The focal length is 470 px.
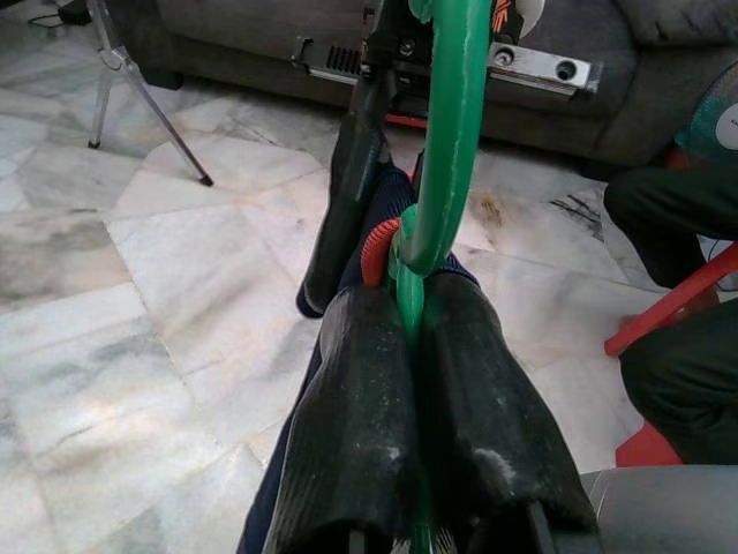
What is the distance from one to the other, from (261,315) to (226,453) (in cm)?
31.3

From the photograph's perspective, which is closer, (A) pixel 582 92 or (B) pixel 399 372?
(B) pixel 399 372

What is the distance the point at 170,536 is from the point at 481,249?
1.002 m

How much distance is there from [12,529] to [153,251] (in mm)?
625

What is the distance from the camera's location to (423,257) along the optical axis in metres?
0.069

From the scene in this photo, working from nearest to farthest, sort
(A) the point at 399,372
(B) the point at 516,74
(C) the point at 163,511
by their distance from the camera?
(A) the point at 399,372
(B) the point at 516,74
(C) the point at 163,511

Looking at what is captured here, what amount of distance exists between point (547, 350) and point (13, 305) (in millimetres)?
1234

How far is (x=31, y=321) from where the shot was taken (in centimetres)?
100.0

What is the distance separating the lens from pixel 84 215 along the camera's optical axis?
1.222 meters

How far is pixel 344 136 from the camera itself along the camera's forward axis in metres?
0.193

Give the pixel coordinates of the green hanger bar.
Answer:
(457, 128)

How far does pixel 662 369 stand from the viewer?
61.8 centimetres

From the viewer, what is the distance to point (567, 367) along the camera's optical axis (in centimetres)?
111.3

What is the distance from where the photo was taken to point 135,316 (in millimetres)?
1034

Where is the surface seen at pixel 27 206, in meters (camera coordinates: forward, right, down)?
(1.225, -0.922, -0.187)

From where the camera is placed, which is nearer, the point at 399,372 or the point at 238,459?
the point at 399,372

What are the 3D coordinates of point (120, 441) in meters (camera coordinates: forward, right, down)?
(0.864, -0.475, 0.308)

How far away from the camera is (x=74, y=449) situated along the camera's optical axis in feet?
2.773
